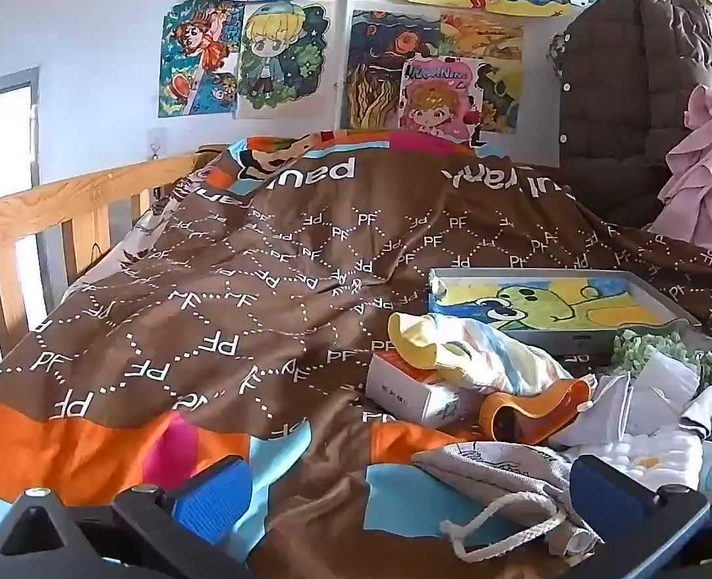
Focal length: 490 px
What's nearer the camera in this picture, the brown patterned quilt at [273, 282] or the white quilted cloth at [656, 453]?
the white quilted cloth

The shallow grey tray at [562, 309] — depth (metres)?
0.694 metres, roughly.

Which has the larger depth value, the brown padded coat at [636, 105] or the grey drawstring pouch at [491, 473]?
The brown padded coat, I'd say.

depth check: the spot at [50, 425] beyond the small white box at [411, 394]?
No.

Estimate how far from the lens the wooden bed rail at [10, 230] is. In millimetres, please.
It's 459 millimetres away.

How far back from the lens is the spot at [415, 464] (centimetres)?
33.0 centimetres or so.

